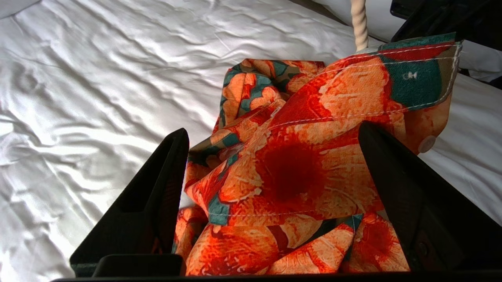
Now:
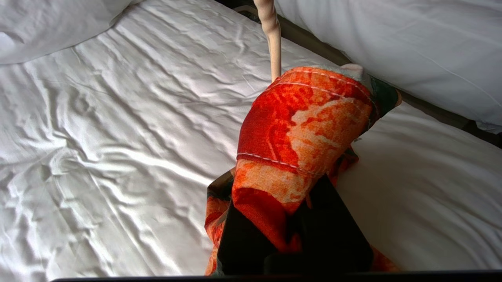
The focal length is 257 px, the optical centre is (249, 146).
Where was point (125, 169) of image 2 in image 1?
[86, 151]
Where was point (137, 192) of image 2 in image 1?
[101, 176]
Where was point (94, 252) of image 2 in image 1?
[56, 248]
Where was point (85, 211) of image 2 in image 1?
[41, 203]
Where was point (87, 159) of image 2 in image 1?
[40, 144]
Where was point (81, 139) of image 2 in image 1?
[31, 121]
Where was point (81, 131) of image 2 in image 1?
[30, 111]
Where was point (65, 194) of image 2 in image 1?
[15, 186]
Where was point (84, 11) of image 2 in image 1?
out of view
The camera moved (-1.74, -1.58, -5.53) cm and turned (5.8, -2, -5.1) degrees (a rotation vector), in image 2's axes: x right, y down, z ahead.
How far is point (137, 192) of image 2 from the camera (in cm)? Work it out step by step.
Same point in image 1: (101, 176)
Lens distortion: small
Corrected for the turn = (101, 176) rotated by (-5.8, 2, 5.1) degrees = (107, 189)
Parallax in x = 107 - 137 = -30 px
Pixels from centre = 107 - 249 = -142 px
Depth = (focal length · move right - pixels from centre · move ahead) / parallax = (257 · (-1.74) - (-142) · (-5.53)) / (-30) = (-447.18 - 785.26) / (-30) = -1232.44 / (-30) = 41.1 cm
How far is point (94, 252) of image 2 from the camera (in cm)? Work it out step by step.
Same point in image 1: (56, 248)
Lens distortion: small
Corrected for the turn = (56, 248) rotated by (-5.8, 2, 5.1) degrees = (52, 258)
Parallax in x = 52 - 94 = -42 px
Pixels from centre = 52 - 249 = -197 px
Depth = (focal length · move right - pixels from centre · move ahead) / parallax = (257 · (-1.74) - (-197) · (-5.53)) / (-42) = (-447.18 - 1089.41) / (-42) = -1536.59 / (-42) = 36.6 cm
